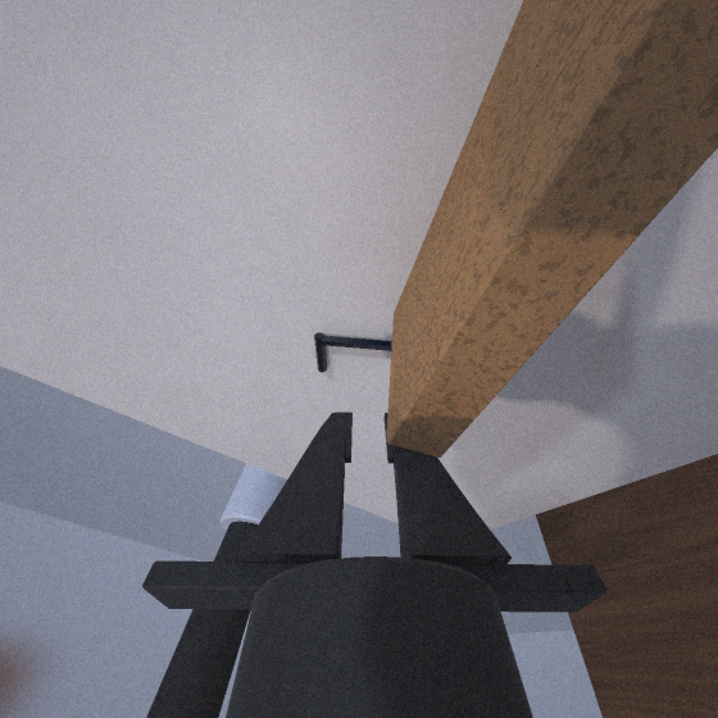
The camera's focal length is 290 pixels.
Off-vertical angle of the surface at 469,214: 0°
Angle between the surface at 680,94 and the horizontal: 0°
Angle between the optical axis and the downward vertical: 40°
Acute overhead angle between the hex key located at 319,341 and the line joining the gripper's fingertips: 0°
